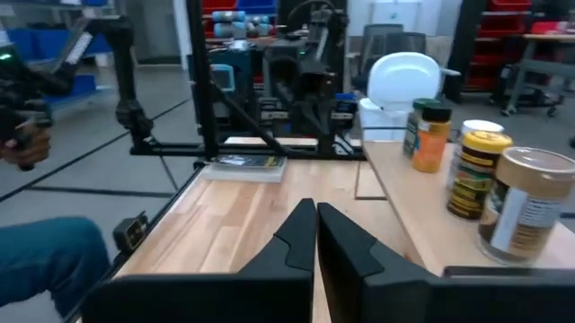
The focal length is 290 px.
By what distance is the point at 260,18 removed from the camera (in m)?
3.370

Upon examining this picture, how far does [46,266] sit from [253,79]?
7.848ft

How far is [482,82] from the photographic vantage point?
4377 mm

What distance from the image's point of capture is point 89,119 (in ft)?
13.150

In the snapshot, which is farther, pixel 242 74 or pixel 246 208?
pixel 242 74

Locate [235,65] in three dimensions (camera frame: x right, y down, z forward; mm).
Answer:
(-486, -903, 2639)

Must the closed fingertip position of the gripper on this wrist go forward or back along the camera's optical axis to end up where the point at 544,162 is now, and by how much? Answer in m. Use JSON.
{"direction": "forward", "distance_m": 0.159}

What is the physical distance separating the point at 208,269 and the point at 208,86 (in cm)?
53.9

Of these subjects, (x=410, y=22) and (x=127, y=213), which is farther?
(x=410, y=22)

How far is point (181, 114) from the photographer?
4092 mm

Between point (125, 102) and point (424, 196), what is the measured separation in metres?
0.850

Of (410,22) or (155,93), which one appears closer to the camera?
(410,22)

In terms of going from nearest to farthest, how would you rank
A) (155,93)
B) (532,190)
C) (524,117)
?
(532,190) < (524,117) < (155,93)

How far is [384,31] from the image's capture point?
3.356 metres

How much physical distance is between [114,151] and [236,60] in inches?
62.80

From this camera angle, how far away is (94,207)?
6.673ft

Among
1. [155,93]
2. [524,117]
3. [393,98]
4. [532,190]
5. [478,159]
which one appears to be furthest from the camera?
[155,93]

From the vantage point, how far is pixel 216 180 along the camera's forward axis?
2.584 ft

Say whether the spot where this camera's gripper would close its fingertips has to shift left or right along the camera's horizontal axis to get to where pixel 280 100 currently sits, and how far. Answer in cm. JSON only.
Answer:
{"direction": "left", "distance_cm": 2.6}

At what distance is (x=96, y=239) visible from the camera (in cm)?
74.5

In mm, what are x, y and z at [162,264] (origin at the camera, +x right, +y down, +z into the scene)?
(-225, 176, 513)

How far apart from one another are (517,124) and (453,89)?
1.023 metres

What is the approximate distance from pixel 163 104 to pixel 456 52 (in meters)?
4.294

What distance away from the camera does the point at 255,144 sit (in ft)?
3.186

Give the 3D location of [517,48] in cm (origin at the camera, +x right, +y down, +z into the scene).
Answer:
(308.0, -158.0, 387.8)

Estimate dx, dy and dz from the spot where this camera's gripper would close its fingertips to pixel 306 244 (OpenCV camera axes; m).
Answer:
(-0.006, 0.001, -0.039)

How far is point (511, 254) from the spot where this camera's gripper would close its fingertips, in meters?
0.290
